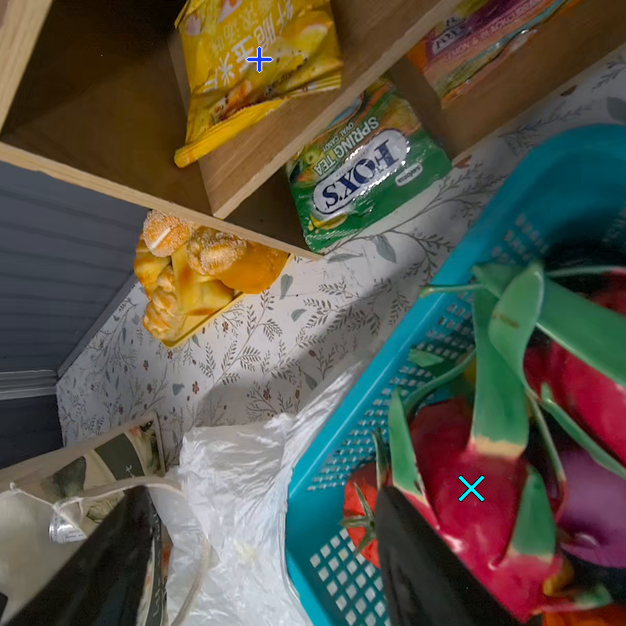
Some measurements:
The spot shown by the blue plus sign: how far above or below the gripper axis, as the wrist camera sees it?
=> up 11.9cm
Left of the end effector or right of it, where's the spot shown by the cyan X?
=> right
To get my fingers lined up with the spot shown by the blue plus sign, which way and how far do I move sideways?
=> left 0.1cm
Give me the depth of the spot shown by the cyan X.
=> 18.9cm
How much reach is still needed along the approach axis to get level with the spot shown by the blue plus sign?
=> 21.0cm
